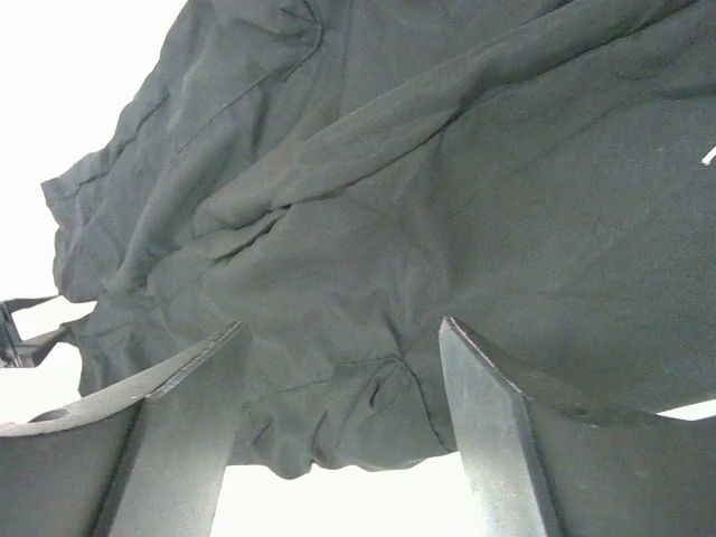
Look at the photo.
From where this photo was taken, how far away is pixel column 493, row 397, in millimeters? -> Its depth is about 92 mm.
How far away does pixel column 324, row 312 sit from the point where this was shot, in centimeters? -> 33.8 cm or so.
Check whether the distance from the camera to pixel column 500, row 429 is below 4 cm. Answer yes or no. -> No.
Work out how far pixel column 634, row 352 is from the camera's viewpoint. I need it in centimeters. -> The camera is 21.5 cm from pixel column 634, row 352.
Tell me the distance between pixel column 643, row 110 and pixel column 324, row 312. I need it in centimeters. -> Straight line: 23.4 cm.
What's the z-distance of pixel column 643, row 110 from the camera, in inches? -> Close to 8.1 in.
